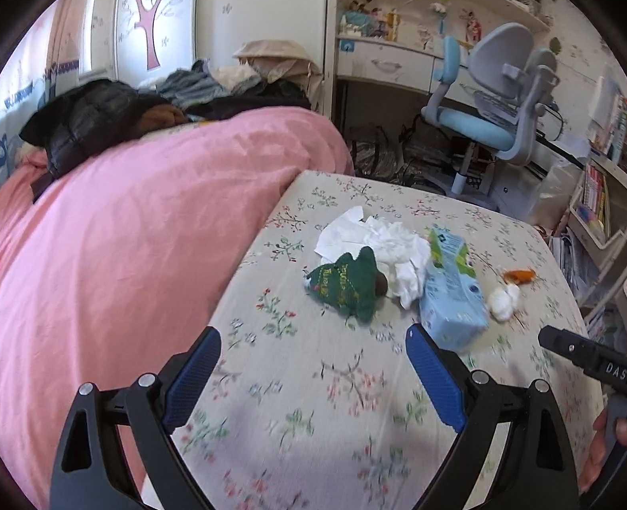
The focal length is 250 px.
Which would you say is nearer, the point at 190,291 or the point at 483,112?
the point at 190,291

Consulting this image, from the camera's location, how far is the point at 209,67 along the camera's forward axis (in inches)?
26.90

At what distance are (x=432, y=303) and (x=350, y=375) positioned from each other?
0.085m

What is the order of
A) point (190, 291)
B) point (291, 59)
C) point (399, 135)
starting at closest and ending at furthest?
point (190, 291) → point (291, 59) → point (399, 135)

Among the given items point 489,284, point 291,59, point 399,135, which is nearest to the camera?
point 489,284

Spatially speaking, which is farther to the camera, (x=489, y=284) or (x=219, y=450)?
(x=489, y=284)

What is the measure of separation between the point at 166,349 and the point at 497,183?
137.5cm

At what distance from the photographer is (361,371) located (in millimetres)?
172

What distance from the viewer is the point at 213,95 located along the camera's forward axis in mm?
627

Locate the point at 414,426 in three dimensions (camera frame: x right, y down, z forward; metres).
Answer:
(0.075, 0.126, 0.137)

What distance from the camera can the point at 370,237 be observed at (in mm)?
260

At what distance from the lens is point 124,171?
0.311m

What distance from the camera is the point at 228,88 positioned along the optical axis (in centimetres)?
63.7

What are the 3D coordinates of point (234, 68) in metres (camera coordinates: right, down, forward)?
(-0.281, -0.673, 0.657)

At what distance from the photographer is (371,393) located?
159 mm

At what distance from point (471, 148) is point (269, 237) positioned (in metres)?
0.945

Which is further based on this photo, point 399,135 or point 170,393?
point 399,135

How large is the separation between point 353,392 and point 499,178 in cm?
127.1

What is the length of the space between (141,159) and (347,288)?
431mm

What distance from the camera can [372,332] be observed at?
0.199m

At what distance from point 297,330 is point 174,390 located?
14.1 centimetres

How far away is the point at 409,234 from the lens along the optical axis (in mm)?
245

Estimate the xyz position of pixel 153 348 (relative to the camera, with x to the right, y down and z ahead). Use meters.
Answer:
(-0.128, 0.074, 0.155)
